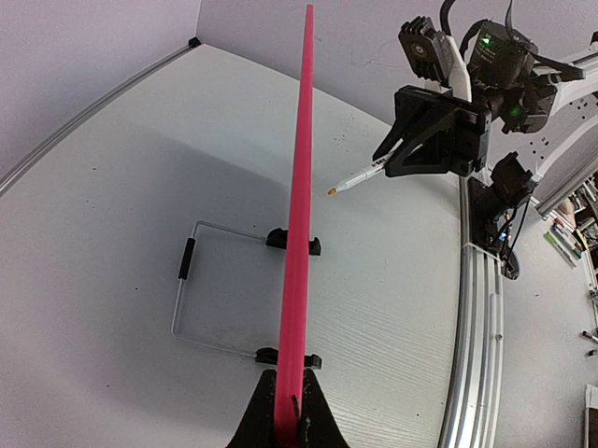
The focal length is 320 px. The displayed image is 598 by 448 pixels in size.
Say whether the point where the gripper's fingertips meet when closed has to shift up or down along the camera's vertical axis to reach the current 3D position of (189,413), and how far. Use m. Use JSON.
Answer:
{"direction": "down", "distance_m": 0.154}

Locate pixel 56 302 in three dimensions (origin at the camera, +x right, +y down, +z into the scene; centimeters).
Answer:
(-27.8, 10.0, 29.8)

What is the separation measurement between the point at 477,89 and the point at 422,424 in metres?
0.410

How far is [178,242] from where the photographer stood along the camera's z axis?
39.3cm

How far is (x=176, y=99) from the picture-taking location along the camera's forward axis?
0.558m

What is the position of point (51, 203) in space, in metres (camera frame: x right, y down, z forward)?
(-0.340, -0.020, 0.365)

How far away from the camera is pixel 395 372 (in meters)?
0.366

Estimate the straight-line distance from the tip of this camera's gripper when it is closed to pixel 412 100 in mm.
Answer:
266

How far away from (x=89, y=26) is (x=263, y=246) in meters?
0.486

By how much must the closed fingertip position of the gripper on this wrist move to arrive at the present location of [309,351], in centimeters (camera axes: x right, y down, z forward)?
(2.2, 10.7, 26.3)

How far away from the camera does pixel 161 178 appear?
1.454ft

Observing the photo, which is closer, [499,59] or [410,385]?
[499,59]

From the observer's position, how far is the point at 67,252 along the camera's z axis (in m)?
0.337

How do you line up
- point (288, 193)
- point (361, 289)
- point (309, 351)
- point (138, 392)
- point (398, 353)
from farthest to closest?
point (288, 193)
point (361, 289)
point (398, 353)
point (309, 351)
point (138, 392)

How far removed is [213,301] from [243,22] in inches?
26.31

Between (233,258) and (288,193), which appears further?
(288,193)

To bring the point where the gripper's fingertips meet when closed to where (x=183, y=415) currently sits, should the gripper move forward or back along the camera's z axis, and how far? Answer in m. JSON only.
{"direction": "forward", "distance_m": 0.183}

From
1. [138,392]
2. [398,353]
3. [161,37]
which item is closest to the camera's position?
[138,392]

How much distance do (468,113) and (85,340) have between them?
1.489 feet

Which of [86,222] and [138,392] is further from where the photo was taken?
[86,222]

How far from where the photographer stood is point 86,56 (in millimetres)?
440

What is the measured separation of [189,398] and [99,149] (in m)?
0.392

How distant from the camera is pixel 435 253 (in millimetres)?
510

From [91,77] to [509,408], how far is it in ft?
3.038

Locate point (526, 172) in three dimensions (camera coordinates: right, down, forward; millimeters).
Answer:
(429, -84, 466)

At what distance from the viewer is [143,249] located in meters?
0.373

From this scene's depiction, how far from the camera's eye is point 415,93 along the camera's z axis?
274 millimetres
